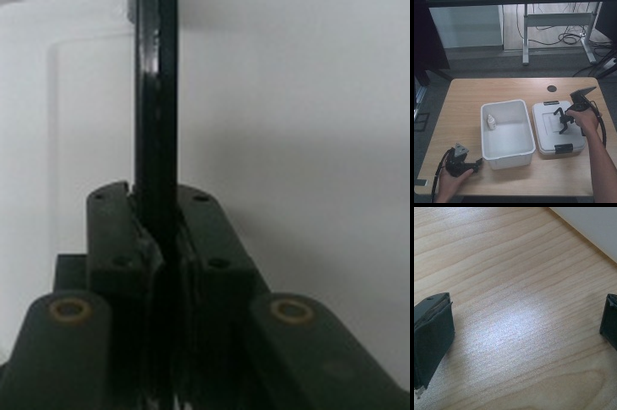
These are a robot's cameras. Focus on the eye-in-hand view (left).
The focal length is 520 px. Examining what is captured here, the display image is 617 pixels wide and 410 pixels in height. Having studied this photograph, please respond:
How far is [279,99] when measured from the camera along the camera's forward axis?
184 millimetres

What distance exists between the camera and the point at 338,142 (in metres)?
0.180

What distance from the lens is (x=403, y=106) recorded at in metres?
0.175

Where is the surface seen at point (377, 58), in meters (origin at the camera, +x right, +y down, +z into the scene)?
(0.053, -0.046, 0.175)

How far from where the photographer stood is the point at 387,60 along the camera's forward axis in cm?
17.4

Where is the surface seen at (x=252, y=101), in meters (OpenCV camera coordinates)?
(0.016, -0.036, 0.186)

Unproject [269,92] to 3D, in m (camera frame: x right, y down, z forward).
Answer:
(0.021, -0.038, 0.185)

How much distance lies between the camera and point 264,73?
18.4cm

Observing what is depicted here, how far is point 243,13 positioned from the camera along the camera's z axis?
0.603ft

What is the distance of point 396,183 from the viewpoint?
0.583 feet

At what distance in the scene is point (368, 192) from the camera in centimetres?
18.0

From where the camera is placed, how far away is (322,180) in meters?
0.183
